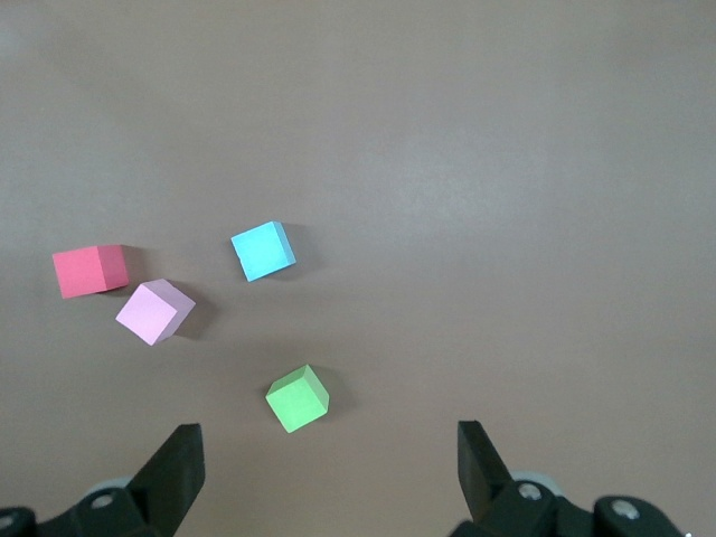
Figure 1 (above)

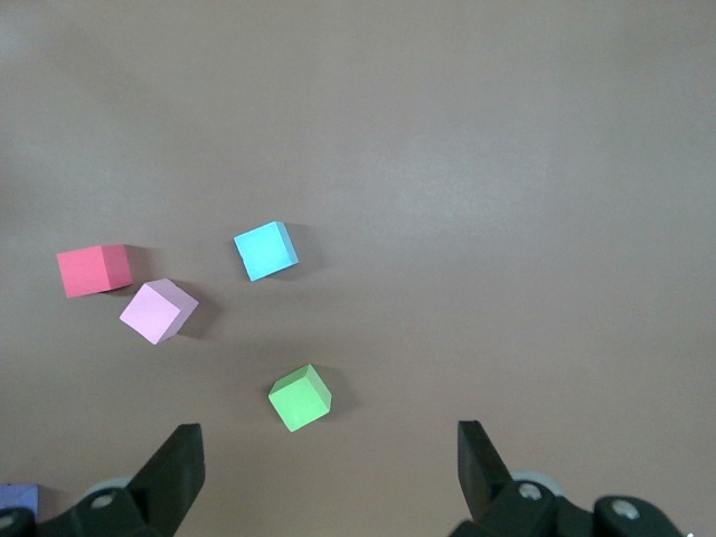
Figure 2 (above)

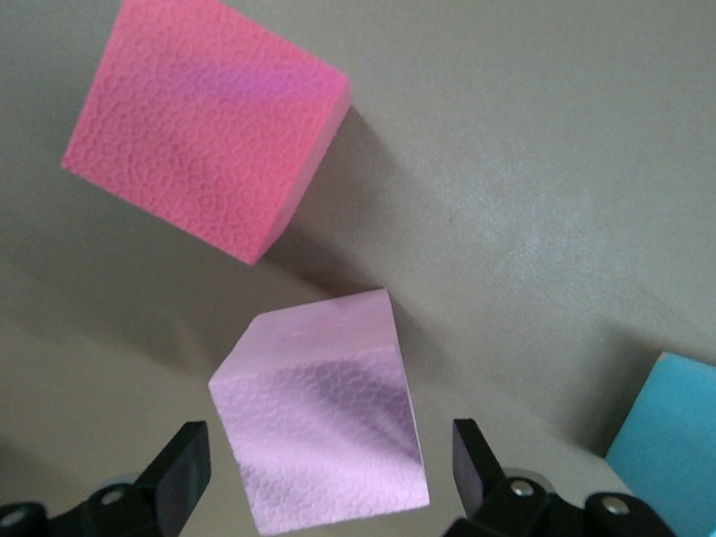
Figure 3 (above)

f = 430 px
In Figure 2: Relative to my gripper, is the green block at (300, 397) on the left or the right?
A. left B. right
A. left
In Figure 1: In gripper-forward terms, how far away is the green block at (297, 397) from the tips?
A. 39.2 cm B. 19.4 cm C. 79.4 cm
A. 39.2 cm
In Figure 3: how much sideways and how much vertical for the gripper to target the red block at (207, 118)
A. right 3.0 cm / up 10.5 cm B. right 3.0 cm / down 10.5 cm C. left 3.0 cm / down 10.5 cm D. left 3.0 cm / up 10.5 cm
D. left 3.0 cm / up 10.5 cm
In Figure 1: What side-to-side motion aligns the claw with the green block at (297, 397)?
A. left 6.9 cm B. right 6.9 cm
A. left 6.9 cm
